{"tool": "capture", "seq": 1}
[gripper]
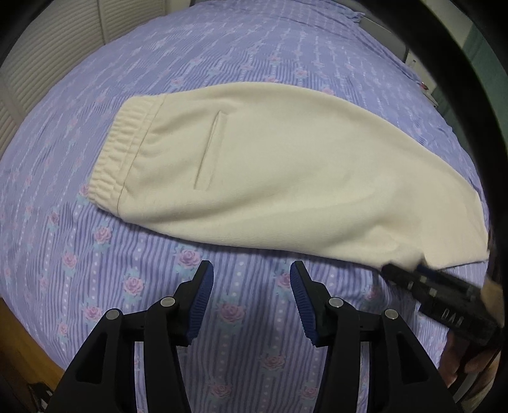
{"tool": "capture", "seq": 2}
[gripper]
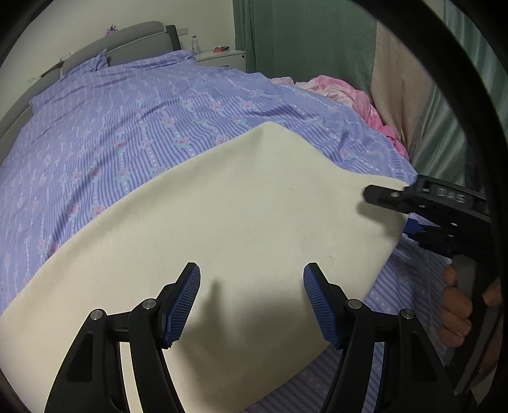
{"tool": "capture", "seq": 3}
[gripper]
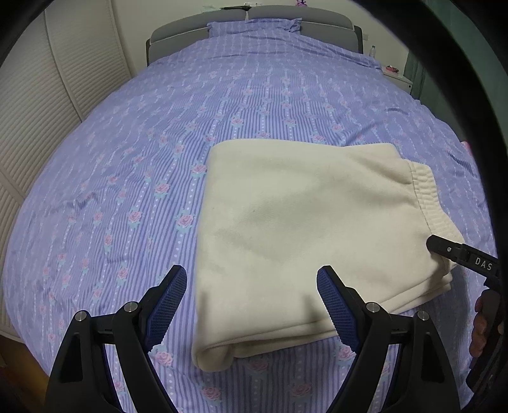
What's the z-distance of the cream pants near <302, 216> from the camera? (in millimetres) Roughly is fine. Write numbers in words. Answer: One hundred ninety millimetres
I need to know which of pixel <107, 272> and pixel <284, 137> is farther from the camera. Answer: Pixel <284, 137>
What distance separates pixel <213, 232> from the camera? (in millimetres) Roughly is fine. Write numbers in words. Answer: One hundred eighty-one millimetres
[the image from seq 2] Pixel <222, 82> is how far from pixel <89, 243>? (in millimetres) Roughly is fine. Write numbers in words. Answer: Four hundred sixty-two millimetres
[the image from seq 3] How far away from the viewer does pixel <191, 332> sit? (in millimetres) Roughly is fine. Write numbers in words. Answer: One hundred seventy-five millimetres
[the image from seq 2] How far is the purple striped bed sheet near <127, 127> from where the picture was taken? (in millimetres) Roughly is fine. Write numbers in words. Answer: Three hundred millimetres
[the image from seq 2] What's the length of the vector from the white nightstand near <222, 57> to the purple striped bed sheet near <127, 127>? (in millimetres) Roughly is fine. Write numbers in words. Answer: One thousand five hundred three millimetres
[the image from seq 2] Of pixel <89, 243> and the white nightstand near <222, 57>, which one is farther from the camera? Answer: The white nightstand near <222, 57>
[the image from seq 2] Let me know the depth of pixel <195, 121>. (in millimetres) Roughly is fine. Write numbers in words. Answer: Two hundred ninety-eight millimetres
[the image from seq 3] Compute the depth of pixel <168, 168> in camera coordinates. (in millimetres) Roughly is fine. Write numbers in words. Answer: Three hundred five millimetres
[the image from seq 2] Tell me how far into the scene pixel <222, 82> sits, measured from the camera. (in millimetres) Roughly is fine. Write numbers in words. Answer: Four hundred thirteen millimetres
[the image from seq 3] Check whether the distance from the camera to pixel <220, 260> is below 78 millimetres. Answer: No
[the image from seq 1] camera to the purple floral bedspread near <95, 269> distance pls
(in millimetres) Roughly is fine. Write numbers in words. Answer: One hundred forty-two millimetres
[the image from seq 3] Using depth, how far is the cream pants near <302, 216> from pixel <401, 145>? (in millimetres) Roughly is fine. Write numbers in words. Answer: Three hundred forty-seven millimetres
